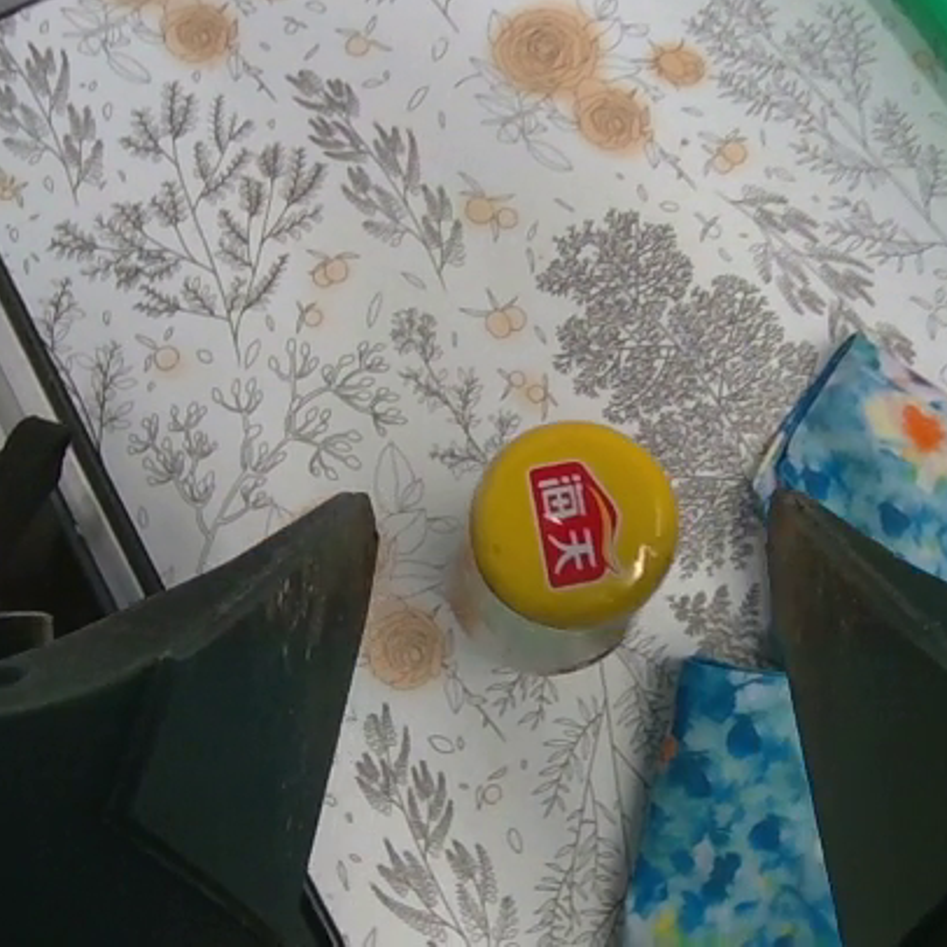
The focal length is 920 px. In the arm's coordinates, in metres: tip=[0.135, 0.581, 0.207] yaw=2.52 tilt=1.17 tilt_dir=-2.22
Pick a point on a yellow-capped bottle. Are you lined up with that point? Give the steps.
Yellow-capped bottle: at (572, 525)
Spot straight below the gripper: (568, 515)
Error right in the image ≈ 0.000 m
Error up in the image ≈ -0.004 m
Image right, in the arm's axes = (cos(yaw), sin(yaw)) = (cos(2.52), sin(2.52)) = (-0.813, 0.582)
Image up, in the arm's axes = (-sin(yaw), cos(yaw)) = (-0.582, -0.813)
Move = error right × image right + error up × image up = 0.000 × (-0.813, 0.582) + (-0.004) × (-0.582, -0.813) = (0.002, 0.003) m
Target = tip + move = (0.135, 0.581) + (0.002, 0.003) = (0.137, 0.584) m
Distance to move = √(0.002² + 0.003²) = 0.004 m
Lined up (within 0.02 m)? 0.004 < 0.02, so yes
